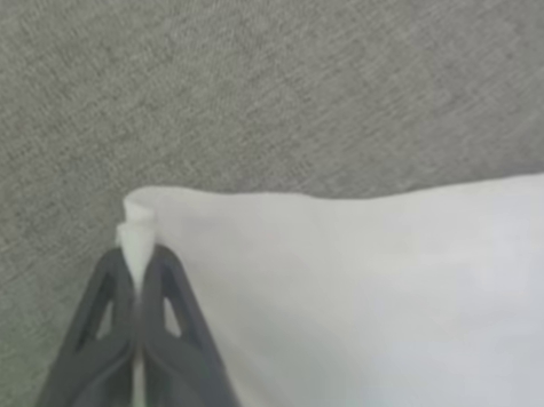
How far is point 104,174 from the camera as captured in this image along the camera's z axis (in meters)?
0.121

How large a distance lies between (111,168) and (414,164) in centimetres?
6.8

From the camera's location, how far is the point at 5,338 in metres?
0.109

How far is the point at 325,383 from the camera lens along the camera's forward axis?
0.392 ft

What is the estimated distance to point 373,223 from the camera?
129 millimetres

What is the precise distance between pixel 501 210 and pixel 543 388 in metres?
0.039

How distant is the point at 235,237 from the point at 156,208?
0.059 ft

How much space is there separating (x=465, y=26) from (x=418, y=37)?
0.49 inches

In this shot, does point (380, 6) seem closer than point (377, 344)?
No

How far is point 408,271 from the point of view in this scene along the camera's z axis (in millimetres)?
128

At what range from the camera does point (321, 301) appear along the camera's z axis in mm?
122

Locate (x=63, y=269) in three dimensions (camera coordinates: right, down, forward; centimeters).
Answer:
(-4.4, 1.4, 11.4)

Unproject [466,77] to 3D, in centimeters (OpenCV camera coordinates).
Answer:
(4.5, -3.0, 14.4)

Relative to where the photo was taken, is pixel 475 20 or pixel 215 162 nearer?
pixel 215 162

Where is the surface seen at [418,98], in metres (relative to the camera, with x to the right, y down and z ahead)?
(0.033, -0.024, 0.140)

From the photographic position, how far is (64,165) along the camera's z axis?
11.9 centimetres

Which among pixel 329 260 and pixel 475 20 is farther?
pixel 475 20

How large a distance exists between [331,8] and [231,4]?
0.024m

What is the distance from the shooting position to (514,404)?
127 mm

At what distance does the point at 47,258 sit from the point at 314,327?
58mm

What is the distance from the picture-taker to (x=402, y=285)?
0.416 ft
